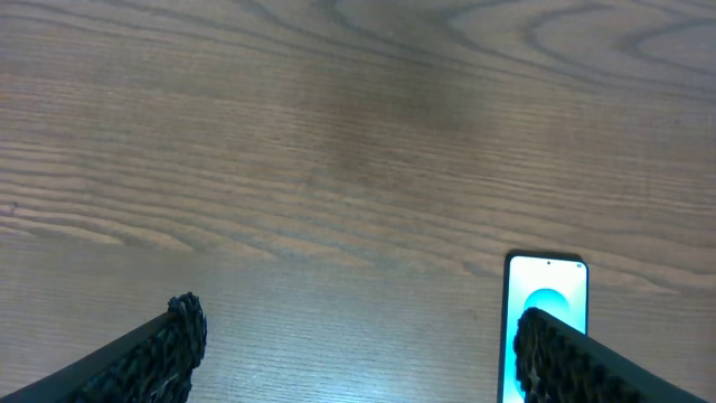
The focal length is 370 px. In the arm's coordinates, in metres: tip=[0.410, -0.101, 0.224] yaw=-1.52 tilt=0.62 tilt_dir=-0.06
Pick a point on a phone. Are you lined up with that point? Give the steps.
Phone: pixel (545, 284)
Spot straight below the gripper: (338, 282)
Gap right in the picture ≈ 0.186 m
Gap up in the picture ≈ -0.002 m
Picture right, in the arm's axes = (cos(yaw), sin(yaw)) = (cos(-1.52), sin(-1.52)) = (0.051, -0.999)
Picture up, in the arm's axes = (-sin(yaw), cos(yaw)) = (0.999, 0.051)
Move = gap right · picture right + gap up · picture up = 0.186 · (0.051, -0.999) + (-0.002) · (0.999, 0.051) = (0.007, -0.186) m
Goal = tip + move = (0.410, -0.101) + (0.007, -0.186) = (0.417, -0.287) m
Distance to move = √(0.007² + (-0.186)²) = 0.186 m
Lined up (within 0.02 m)? 0.186 ≥ 0.02, so no
